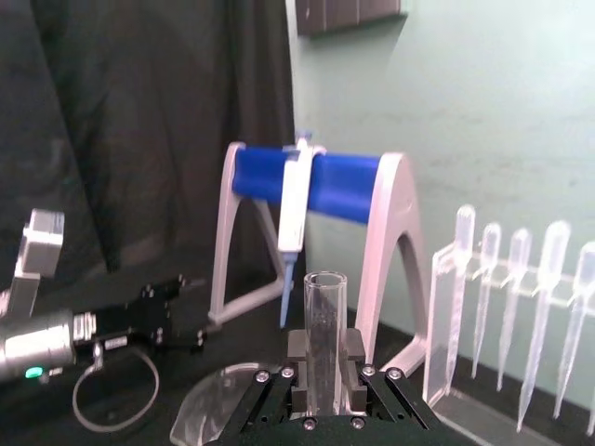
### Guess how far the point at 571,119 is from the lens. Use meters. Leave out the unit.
0.567

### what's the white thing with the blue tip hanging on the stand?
it's a pipette.

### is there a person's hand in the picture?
no, there's no hand in view.

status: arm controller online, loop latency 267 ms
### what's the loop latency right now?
267 ms

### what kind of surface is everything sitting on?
it's all on a black surface, like a dark tabletop.

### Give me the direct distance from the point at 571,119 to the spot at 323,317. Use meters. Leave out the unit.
0.631

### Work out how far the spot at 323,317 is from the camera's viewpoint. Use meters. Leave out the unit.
0.139

